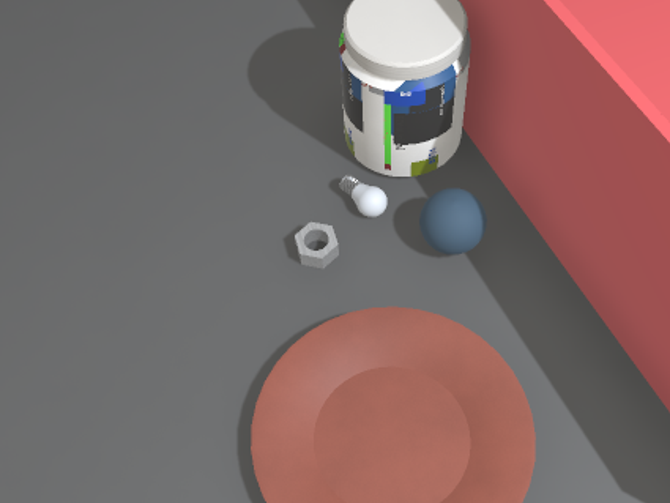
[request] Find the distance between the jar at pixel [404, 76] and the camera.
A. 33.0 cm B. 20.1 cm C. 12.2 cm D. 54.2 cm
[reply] D.
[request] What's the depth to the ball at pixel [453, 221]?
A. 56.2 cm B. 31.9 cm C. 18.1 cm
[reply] A.
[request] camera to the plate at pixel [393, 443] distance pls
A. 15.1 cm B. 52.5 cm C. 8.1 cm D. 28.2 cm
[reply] B.
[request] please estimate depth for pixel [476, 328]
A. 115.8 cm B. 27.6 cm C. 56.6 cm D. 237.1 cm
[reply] C.
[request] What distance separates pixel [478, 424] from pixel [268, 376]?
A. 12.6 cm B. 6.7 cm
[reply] A.
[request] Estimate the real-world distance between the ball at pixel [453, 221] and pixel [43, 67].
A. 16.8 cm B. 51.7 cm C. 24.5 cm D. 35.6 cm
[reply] D.
